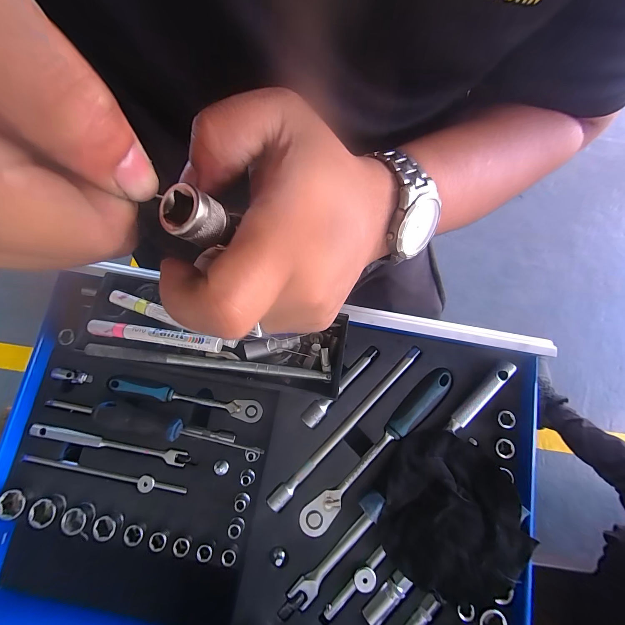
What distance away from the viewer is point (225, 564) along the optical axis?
298 mm

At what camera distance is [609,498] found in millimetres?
1008

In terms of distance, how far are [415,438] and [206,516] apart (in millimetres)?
251

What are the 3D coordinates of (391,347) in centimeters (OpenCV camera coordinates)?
(9.8, 4.3, 35.1)

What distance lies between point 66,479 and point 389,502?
369 mm

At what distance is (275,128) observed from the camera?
109 mm

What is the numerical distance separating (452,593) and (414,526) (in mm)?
71

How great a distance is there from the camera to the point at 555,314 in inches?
48.56

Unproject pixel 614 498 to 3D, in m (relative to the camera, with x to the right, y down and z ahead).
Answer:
(1.054, 0.650, 0.988)

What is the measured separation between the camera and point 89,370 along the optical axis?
35.0 cm

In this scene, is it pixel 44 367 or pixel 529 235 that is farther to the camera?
pixel 529 235

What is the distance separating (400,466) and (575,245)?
160.1 centimetres

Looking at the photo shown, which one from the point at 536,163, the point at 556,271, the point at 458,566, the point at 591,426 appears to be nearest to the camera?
the point at 536,163

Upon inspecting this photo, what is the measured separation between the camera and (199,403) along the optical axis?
13.46 inches

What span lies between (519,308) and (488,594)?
128.0 cm

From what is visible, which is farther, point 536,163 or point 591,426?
point 591,426

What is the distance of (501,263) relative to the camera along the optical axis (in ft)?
4.540

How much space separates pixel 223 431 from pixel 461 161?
347mm

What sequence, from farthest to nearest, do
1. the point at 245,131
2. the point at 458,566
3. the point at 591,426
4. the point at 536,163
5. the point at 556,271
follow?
the point at 556,271 > the point at 591,426 > the point at 458,566 > the point at 536,163 > the point at 245,131

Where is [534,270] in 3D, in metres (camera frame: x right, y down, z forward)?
(1.041, -0.198, 1.326)

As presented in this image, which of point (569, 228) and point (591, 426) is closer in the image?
point (591, 426)

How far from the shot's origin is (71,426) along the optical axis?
1.089 ft

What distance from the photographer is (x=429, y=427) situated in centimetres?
32.9
